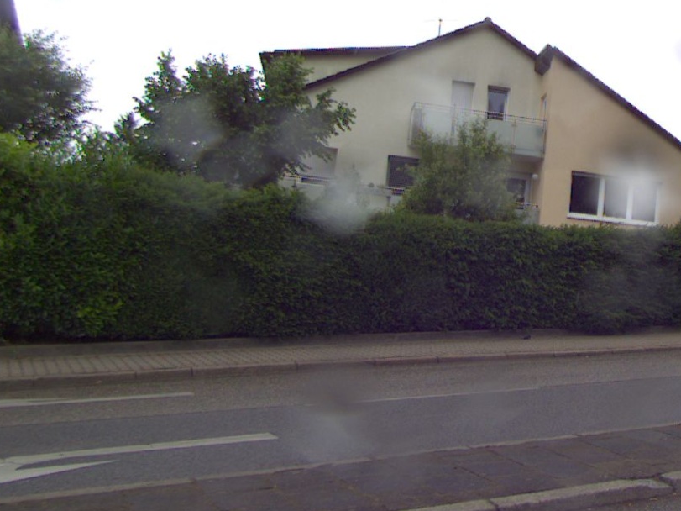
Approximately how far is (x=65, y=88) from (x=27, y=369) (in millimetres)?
7371

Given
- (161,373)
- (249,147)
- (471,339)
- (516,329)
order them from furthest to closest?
(249,147) → (516,329) → (471,339) → (161,373)

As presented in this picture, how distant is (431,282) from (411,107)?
1261cm

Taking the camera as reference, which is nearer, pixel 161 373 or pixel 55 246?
pixel 161 373

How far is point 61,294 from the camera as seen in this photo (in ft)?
43.5

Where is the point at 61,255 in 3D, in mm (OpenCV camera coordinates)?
(-3979, -3, 13193)

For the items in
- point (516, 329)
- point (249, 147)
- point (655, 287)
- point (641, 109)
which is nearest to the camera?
point (516, 329)

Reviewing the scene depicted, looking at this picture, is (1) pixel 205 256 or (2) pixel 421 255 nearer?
(1) pixel 205 256

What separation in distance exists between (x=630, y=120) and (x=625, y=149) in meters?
0.98

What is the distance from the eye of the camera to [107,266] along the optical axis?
13413 mm

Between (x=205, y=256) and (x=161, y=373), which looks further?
(x=205, y=256)

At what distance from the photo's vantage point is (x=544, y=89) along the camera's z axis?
2707cm

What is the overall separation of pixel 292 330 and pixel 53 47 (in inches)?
304

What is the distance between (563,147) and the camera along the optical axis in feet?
87.8

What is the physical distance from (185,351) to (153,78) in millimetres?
13859

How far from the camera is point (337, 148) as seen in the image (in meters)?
28.1

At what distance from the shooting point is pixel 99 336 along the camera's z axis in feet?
45.2

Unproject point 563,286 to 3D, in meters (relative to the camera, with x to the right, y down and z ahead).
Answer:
(4.53, 0.60, 16.40)

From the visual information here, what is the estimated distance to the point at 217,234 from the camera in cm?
1403

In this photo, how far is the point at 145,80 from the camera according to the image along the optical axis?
1006 inches

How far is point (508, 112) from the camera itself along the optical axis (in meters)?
28.3

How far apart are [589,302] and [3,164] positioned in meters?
10.7

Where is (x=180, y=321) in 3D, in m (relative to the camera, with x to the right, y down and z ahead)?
(-2.47, 1.00, 13.94)
